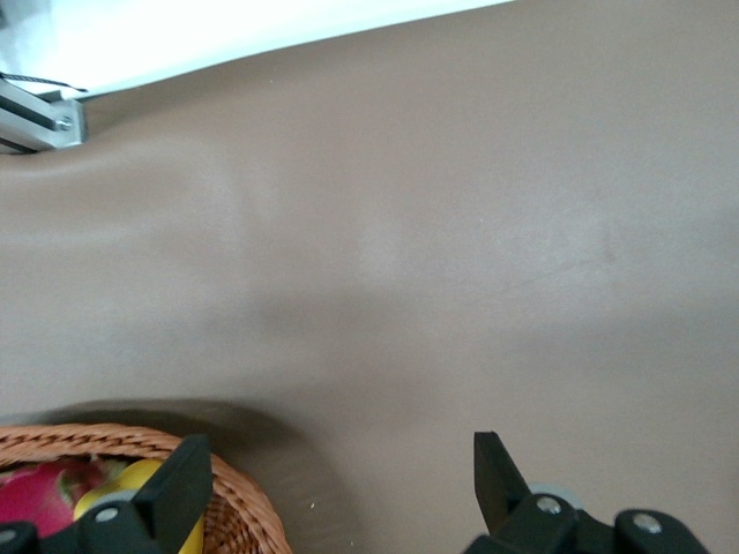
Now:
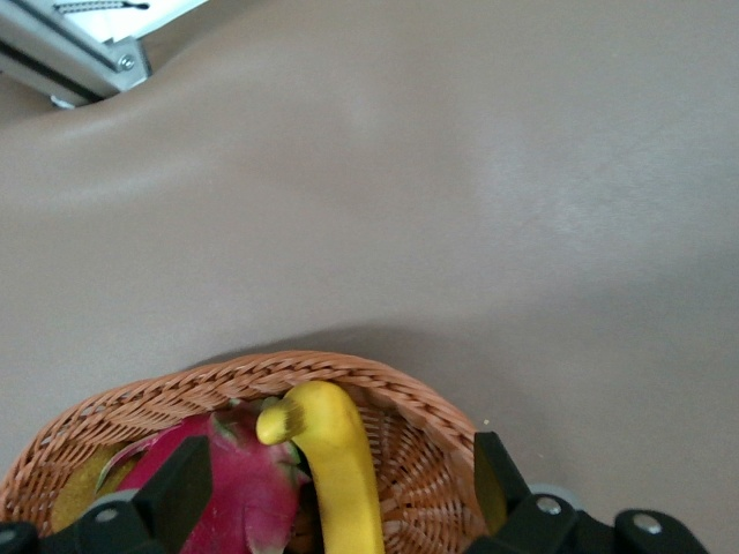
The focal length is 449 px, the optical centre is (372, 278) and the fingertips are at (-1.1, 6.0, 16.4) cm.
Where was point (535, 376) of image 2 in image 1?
[361, 476]
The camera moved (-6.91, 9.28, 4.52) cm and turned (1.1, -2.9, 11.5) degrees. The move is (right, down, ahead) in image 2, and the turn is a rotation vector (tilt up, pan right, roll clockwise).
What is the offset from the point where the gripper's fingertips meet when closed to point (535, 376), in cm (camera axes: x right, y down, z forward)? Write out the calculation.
Match in image 1: (361, 476)
Lens distortion: small
With the camera's turn undone = (361, 476) rotated by (-1.1, 2.9, -11.5) degrees = (425, 483)
Parallax in x = 425 - 535 = -110 px
Pixels from centre = 425 - 372 = 53 px
Depth = (focal length * move right - pixels from centre * move ahead) / parallax = (449 * (-6.91) - 53 * 4.52) / (-110) = (-3102.59 - 239.56) / (-110) = -3342.15 / (-110) = 30.4 cm
Right of the camera = (x - centre x) * depth / focal length = (535 - 372) * 30.4 / 449 = 11.0 cm
Down from the camera = (y - centre y) * depth / focal length = (376 - 278) * 30.4 / 449 = 6.6 cm
Offset = (right, down, depth) - fingertips = (11.0, 6.6, 30.4) - (-1.1, 6.0, 16.4) = (12.1, 0.6, 14.0) cm
If I closed now, would that point be between the fingertips? no
